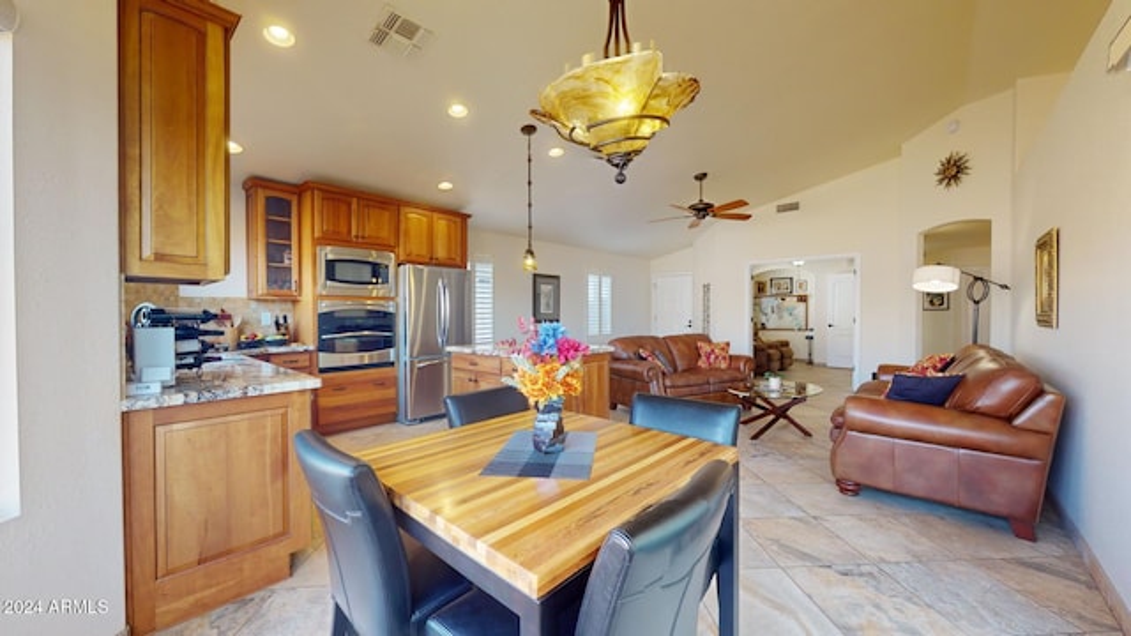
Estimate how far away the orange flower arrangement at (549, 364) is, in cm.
136.5
